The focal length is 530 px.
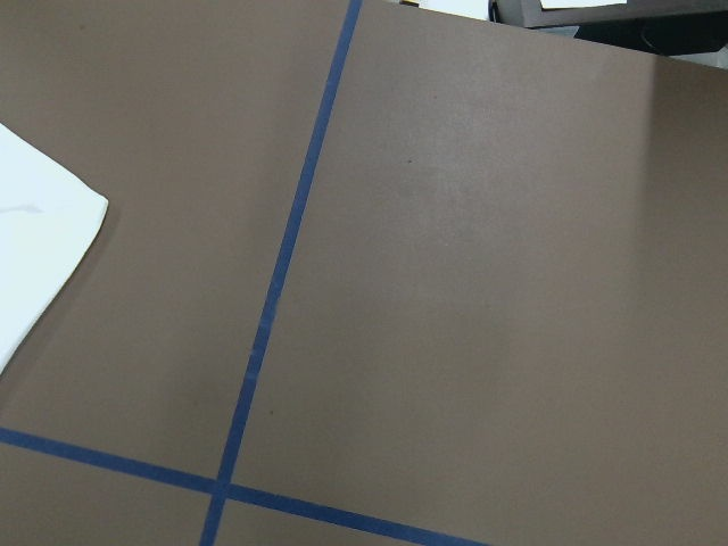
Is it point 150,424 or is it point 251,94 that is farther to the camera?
point 251,94

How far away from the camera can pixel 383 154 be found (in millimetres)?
413

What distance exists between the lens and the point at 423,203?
405mm

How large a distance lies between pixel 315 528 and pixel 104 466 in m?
0.15

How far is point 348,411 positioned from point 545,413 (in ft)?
0.46

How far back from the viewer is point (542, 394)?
1.231 ft

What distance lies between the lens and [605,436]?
14.53 inches

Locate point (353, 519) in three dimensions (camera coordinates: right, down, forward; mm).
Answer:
(-8, 168, 357)

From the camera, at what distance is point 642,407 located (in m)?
0.37

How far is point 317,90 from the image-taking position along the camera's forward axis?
0.42 metres

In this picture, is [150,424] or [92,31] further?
[92,31]

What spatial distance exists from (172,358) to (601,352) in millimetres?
310

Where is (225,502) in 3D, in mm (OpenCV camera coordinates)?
(-95, 158, 359)

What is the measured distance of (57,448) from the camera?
0.37 meters

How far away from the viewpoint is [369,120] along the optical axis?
0.42m

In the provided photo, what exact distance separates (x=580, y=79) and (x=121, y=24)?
1.252ft

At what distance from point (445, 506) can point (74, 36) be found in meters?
0.47

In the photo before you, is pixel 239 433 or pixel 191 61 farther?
pixel 191 61

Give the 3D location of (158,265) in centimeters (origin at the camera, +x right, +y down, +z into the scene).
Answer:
(-15.5, -0.4, 39.4)

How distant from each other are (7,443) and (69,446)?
4.5 centimetres

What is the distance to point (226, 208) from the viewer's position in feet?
1.32
